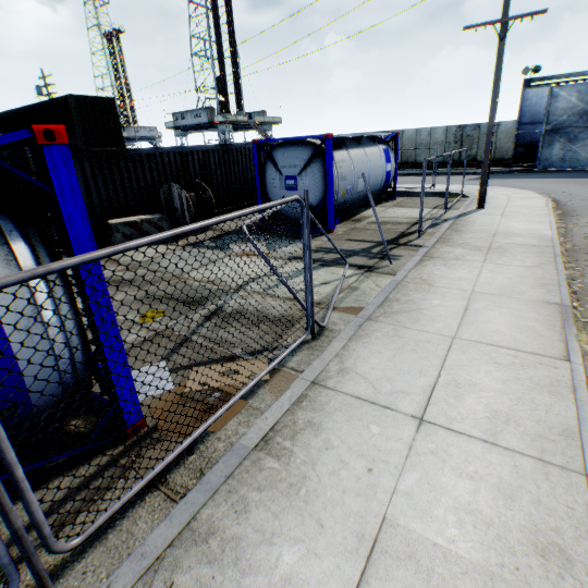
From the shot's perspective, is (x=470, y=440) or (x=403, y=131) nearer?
(x=470, y=440)

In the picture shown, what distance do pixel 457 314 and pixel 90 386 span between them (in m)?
5.29

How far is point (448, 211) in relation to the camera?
43.8 feet

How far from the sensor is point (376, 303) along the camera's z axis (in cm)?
635

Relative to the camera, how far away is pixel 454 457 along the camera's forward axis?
10.7 feet

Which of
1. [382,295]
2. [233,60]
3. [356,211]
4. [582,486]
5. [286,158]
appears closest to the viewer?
[582,486]

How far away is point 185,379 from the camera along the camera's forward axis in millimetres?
4601

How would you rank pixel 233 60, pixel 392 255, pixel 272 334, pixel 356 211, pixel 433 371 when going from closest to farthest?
pixel 433 371 < pixel 272 334 < pixel 392 255 < pixel 356 211 < pixel 233 60

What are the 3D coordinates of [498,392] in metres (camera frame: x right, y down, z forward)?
(2.33, 1.11, 4.03)

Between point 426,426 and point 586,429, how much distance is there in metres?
1.51

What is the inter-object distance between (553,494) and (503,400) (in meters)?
1.13

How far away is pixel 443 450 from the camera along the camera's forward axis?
3.36 metres

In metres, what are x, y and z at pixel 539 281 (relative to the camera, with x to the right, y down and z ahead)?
(4.77, -0.25, 6.80)

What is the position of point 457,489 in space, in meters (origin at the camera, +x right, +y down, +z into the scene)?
(1.37, 1.63, 2.99)

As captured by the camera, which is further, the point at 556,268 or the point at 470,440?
the point at 556,268

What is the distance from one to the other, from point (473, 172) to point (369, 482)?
2858 cm

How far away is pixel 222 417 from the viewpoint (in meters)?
3.92

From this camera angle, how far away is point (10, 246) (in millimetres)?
2633

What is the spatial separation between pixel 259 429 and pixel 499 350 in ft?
11.1

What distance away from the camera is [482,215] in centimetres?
1244

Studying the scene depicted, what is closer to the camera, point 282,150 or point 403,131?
point 282,150

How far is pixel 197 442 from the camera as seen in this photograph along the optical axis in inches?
142

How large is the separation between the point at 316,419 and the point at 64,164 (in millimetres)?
3334
